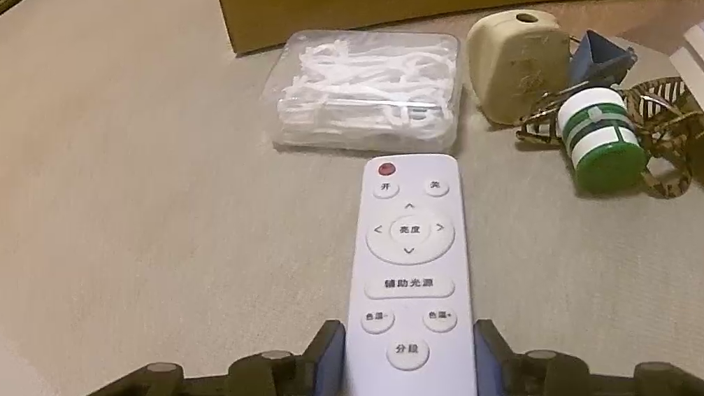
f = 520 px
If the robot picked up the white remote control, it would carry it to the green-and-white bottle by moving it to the right in the frame.
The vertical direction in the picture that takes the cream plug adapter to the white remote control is down.
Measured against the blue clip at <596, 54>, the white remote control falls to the left in the image.
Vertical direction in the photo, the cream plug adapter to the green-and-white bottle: down.
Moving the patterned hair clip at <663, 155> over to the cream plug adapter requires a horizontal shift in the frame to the left.
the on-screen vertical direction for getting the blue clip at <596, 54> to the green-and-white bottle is down
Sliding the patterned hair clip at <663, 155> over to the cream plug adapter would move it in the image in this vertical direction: up.
